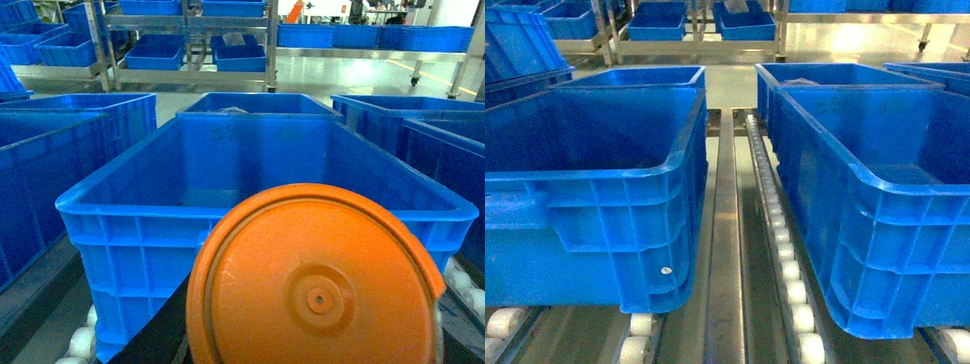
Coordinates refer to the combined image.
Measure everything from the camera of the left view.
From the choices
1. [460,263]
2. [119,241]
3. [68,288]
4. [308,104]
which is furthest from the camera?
[308,104]

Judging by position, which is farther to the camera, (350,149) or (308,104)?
(308,104)

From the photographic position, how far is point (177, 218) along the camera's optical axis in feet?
0.710

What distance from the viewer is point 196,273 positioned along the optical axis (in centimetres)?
6.4

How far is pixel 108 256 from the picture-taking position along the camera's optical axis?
227 mm

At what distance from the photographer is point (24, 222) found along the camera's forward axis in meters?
0.395

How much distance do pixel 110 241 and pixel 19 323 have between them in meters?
0.186

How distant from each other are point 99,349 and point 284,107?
922mm

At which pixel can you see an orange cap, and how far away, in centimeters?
(318, 280), 6.4 centimeters

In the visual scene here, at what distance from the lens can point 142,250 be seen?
226 mm

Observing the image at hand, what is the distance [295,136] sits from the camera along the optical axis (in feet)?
2.014

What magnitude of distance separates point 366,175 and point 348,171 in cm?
8.0

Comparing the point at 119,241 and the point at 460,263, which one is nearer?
the point at 119,241

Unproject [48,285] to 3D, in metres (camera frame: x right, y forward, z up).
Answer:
(-0.231, 0.352, -0.113)

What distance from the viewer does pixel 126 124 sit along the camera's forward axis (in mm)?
798

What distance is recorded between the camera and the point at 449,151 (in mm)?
490

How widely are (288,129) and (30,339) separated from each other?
50.7 centimetres

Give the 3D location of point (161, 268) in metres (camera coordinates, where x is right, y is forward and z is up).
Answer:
(-0.067, 0.237, -0.062)
